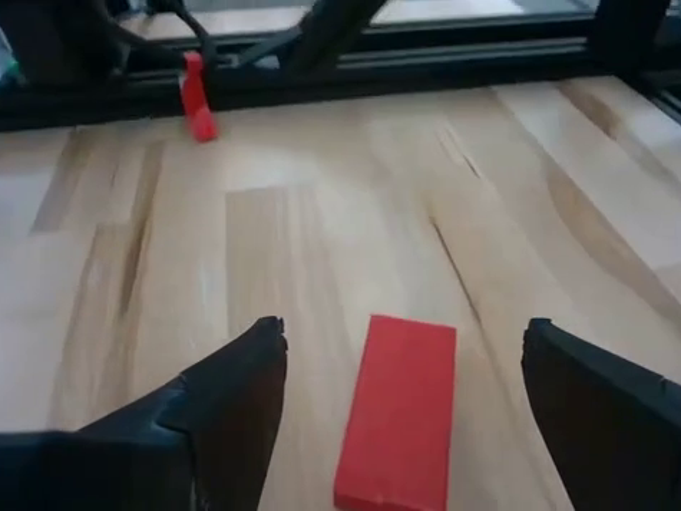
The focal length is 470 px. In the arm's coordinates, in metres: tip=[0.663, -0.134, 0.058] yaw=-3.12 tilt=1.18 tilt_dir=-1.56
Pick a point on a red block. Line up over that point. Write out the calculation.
Red block: at (380, 439)
Where the gripper would land: (396, 422)
Error right in the image ~ -0.004 m
Error up in the image ~ -0.005 m
Image right, in the arm's axes = (cos(yaw), sin(yaw)) = (cos(-3.12), sin(-3.12)) = (-1.000, -0.022)
Image up, in the arm's axes = (-sin(yaw), cos(yaw)) = (0.022, -1.000)
Move = error right * image right + error up * image up = -0.004 * (-1.000, -0.022) + (-0.005) * (0.022, -1.000) = (0.004, 0.005) m
Target = tip + move = (0.663, -0.134) + (0.004, 0.005) = (0.667, -0.129) m
Length of the move = sqrt(0.004**2 + 0.005**2) = 0.006 m
Already lined up (within 0.02 m)? 0.006 < 0.02, so yes
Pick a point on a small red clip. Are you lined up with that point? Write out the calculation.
Small red clip: at (202, 124)
Where the gripper would land: (396, 422)
Error right in the image ~ -0.100 m
Error up in the image ~ 0.176 m
Image right, in the arm's axes = (cos(yaw), sin(yaw)) = (cos(-3.12), sin(-3.12)) = (-1.000, -0.022)
Image up, in the arm's axes = (-sin(yaw), cos(yaw)) = (0.022, -1.000)
Move = error right * image right + error up * image up = -0.100 * (-1.000, -0.022) + 0.176 * (0.022, -1.000) = (0.104, -0.174) m
Target = tip + move = (0.663, -0.134) + (0.104, -0.174) = (0.767, -0.308) m
Length of the move = sqrt(0.104**2 + (-0.174)**2) = 0.203 m
Lined up (within 0.02 m)? 0.203 >= 0.02, so no
